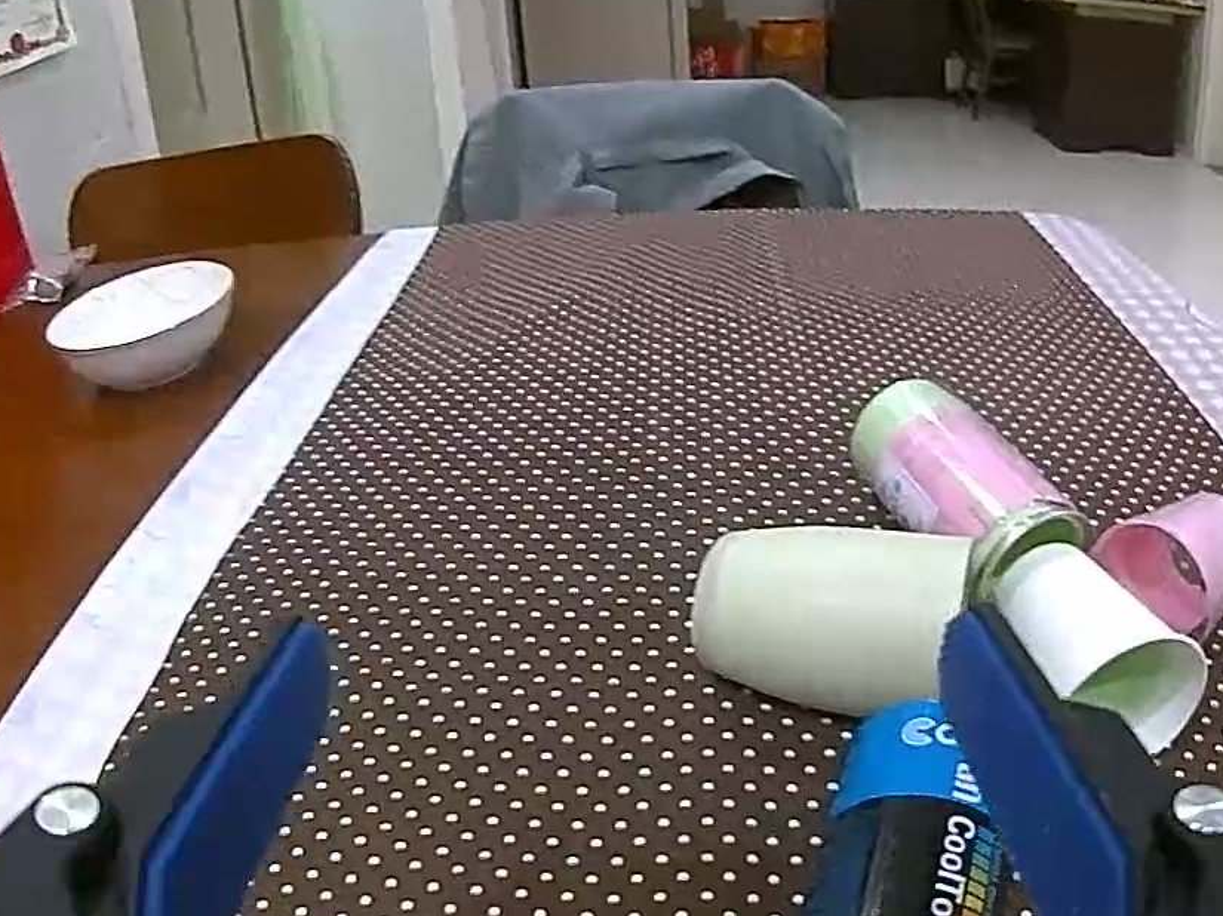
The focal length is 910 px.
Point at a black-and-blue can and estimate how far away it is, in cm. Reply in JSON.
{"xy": [899, 888], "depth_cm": 21.8}
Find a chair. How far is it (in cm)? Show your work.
Pixel: (647, 147)
Edges: (454, 157), (849, 139)
Size in the image = √((849 - 454)² + (157 - 139)²) = 395 px
Real size ≈ 50.2 cm
Distance from the camera = focal length × real size / size in the image = 910 × 50.2 / 395 = 115.7 cm
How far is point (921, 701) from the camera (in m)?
0.28
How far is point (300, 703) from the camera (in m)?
0.10
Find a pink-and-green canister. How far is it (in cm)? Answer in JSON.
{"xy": [950, 466], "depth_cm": 40.1}
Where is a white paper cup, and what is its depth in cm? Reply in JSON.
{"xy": [1106, 629], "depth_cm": 29.7}
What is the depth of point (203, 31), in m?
2.15
